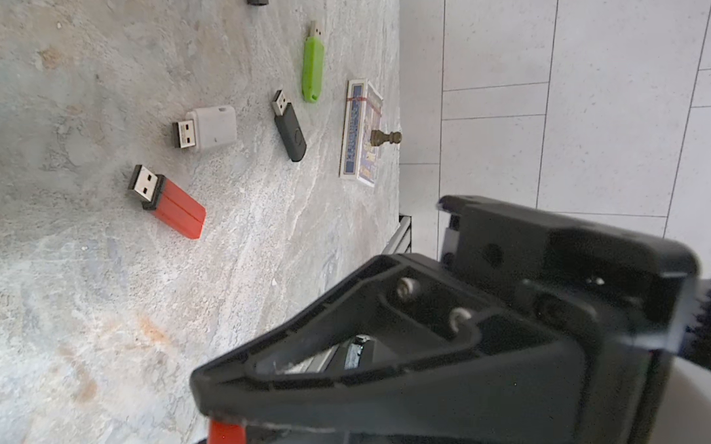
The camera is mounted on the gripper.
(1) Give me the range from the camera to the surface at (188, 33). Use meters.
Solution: 0.200 m
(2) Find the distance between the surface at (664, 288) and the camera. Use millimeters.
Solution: 121 mm
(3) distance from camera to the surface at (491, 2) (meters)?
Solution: 0.615 m
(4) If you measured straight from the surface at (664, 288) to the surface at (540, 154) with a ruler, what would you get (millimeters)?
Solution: 580 mm
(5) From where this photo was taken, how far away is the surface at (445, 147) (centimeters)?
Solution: 69.1 cm
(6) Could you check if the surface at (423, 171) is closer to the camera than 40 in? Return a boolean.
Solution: True
